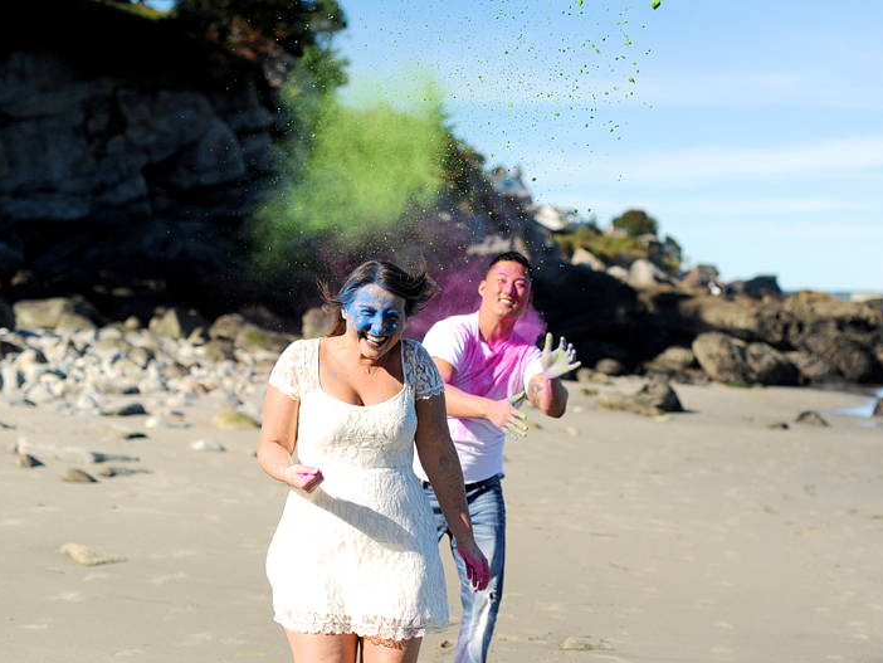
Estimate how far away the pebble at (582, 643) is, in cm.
535.2
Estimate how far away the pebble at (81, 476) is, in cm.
738.3
